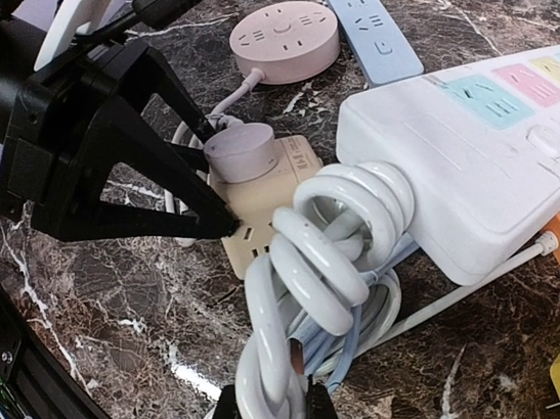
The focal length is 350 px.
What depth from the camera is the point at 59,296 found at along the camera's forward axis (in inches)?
11.59

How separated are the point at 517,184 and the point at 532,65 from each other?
0.317 feet

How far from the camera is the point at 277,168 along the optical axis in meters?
0.168

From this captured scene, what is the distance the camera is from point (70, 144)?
11.1cm

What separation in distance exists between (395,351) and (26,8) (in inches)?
25.99

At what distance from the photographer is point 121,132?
10.8 centimetres

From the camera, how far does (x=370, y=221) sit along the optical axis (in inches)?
3.50

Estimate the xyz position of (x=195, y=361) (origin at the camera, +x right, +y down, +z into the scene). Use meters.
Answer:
(-0.062, 0.109, 0.232)

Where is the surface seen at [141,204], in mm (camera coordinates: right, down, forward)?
(-125, -5, 302)

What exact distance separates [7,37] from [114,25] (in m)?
0.051

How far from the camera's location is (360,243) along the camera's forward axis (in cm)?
9.3

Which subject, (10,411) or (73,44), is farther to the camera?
(10,411)

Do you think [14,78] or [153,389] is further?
[153,389]

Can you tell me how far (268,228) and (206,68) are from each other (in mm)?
253

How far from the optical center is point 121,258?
0.941 feet

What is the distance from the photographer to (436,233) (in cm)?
9.8

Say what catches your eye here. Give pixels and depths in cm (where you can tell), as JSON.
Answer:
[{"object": "round pink socket", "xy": [285, 42], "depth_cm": 26.9}, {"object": "thick coiled white cable", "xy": [303, 284]}, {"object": "plug", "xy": [240, 152], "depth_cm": 15.8}, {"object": "white power strip", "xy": [498, 152], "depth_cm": 10.0}]

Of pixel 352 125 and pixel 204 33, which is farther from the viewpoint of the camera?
pixel 204 33
